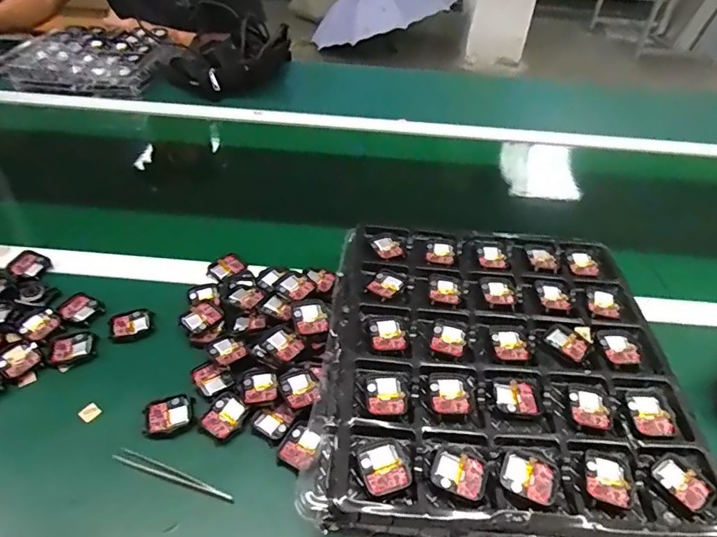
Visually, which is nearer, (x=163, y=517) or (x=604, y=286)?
(x=163, y=517)

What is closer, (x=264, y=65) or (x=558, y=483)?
(x=558, y=483)

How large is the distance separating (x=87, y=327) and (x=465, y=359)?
1.348 ft

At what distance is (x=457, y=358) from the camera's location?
0.47m

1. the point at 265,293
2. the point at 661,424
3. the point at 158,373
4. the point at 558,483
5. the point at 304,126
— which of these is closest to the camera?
the point at 558,483

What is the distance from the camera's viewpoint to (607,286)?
0.55 m

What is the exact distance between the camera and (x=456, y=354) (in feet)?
1.54

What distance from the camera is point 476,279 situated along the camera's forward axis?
544mm

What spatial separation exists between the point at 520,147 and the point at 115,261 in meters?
0.83

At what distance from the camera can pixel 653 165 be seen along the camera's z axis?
41.94 inches

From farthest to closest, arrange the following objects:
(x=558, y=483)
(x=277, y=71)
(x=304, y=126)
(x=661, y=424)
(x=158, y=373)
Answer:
1. (x=277, y=71)
2. (x=304, y=126)
3. (x=158, y=373)
4. (x=661, y=424)
5. (x=558, y=483)

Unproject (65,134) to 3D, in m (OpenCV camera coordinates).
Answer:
(-0.572, -0.261, 0.950)

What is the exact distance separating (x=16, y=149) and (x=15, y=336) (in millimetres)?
707

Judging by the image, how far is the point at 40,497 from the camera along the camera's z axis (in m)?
0.41

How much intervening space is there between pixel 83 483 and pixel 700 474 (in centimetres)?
51.6

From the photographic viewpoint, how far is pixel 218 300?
0.57 m

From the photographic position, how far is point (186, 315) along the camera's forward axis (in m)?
0.54

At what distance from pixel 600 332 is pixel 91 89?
1025mm

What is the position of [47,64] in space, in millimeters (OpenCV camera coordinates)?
(-650, -427, 1019)

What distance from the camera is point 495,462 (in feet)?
1.29

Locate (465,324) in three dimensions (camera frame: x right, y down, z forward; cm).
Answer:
(10.8, 5.7, 49.4)

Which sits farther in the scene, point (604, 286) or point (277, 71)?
point (277, 71)

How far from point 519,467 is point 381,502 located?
11.7cm
